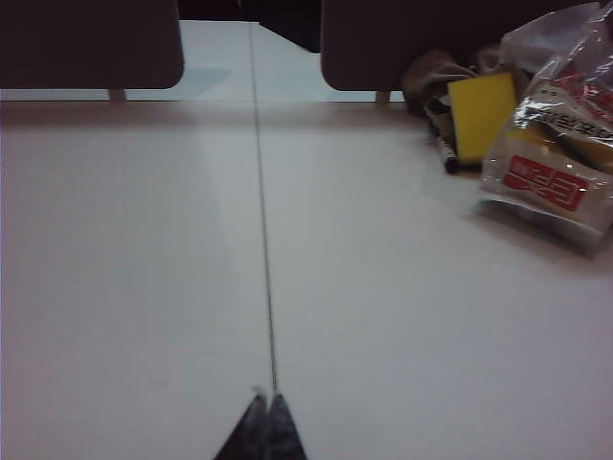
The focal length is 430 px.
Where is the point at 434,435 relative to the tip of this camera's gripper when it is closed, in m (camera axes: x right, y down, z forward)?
(0.073, 0.071, 0.134)

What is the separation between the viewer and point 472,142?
1.596 ft

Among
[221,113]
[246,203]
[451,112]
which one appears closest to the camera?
[246,203]

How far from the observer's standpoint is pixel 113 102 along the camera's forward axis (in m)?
0.65

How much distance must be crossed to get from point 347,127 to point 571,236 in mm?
323

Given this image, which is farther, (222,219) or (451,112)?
(451,112)

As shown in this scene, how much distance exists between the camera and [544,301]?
323 millimetres

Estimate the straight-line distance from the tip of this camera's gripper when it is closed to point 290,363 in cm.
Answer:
17.4

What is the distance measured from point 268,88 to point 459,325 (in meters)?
0.57

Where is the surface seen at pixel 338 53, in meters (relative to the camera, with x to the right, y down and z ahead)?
(0.038, -0.254, 0.633)

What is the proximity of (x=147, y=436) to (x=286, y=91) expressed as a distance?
2.034ft

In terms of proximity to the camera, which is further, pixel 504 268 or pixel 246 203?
pixel 246 203

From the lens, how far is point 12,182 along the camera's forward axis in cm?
43.3

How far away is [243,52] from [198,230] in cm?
70.3

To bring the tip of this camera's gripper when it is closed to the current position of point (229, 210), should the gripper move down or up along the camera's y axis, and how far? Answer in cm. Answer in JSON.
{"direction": "up", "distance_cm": 5.4}

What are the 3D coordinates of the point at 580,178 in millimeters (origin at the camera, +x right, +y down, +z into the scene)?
(216, -40, 352)

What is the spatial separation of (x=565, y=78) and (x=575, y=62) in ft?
0.08

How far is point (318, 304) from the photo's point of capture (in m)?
0.31

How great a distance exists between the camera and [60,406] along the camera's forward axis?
23.2 cm

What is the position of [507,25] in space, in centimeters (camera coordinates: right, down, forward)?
(27.1, -28.3, 60.9)

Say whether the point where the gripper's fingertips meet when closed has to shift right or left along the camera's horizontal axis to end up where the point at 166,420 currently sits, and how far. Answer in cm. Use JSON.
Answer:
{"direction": "left", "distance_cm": 6.7}

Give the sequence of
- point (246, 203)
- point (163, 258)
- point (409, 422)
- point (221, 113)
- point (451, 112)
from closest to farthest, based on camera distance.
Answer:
1. point (409, 422)
2. point (163, 258)
3. point (246, 203)
4. point (451, 112)
5. point (221, 113)

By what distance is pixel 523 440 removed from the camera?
0.23m

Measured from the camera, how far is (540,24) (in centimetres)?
47.3

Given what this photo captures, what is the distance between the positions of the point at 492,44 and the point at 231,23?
33.96 inches

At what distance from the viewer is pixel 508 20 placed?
60.5cm

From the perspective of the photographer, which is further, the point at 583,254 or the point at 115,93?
the point at 115,93
